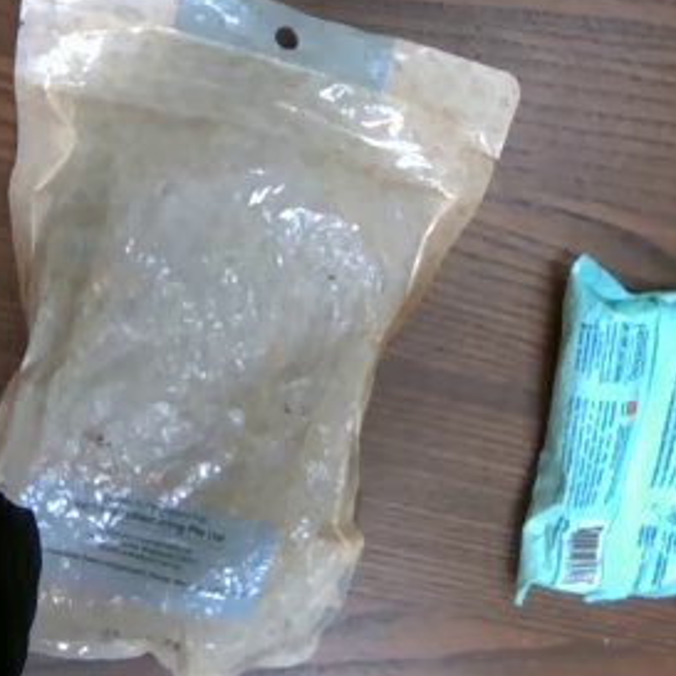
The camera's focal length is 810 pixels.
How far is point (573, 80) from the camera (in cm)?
29.2
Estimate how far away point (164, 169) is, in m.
0.242
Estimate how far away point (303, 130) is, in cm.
25.5
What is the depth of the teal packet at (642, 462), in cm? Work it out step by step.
Actual span ≈ 11.5 cm
Opposite edges: (618, 598), (674, 294)
Span in the image = √((674 - 618)² + (598 - 294)²) = 309 px
Depth = focal length · actual span / span in the image = 810 · 11.5 / 309 = 30.1 cm
